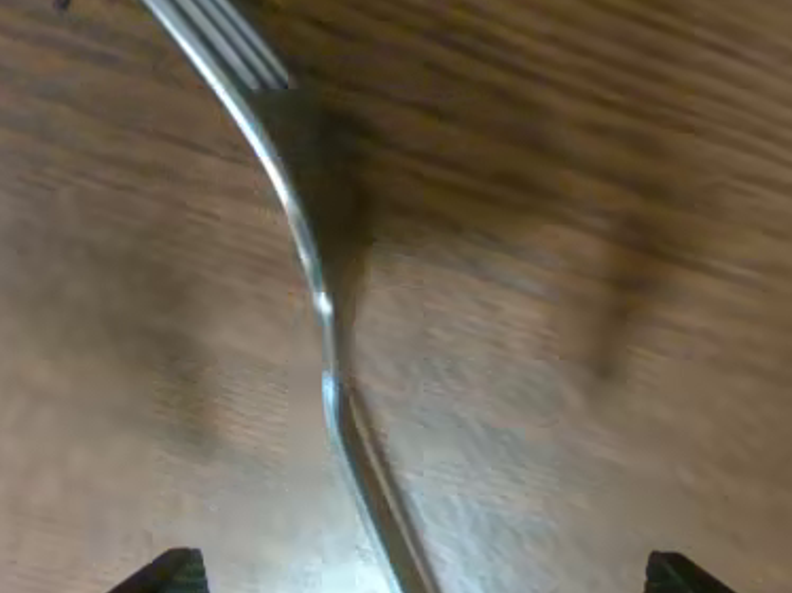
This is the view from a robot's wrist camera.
[request] In the wrist view, how should the gripper be shifted to sit in line with the loose metal fork at (310,272) in millimetres? Format: JSON Count right and up as positive.
[reply] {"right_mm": -17, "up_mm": 35}
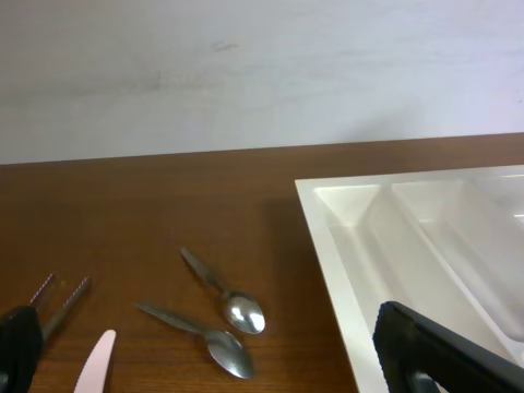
[request] In the wrist view, how should the gripper be shifted to sit in line with the pale knife at (94,366) in millimetres? Format: JSON Use signs: + is right and up.
[reply] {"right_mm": -90, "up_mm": -165}
